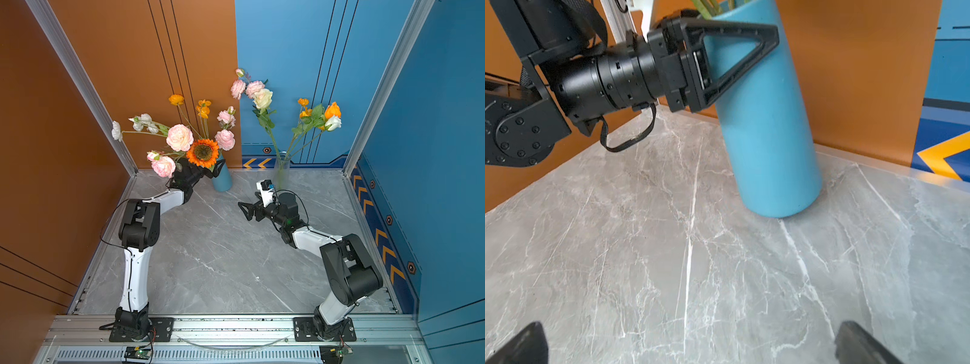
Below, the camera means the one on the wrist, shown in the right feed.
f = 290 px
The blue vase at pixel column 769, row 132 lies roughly 227 millimetres from the fingertips.
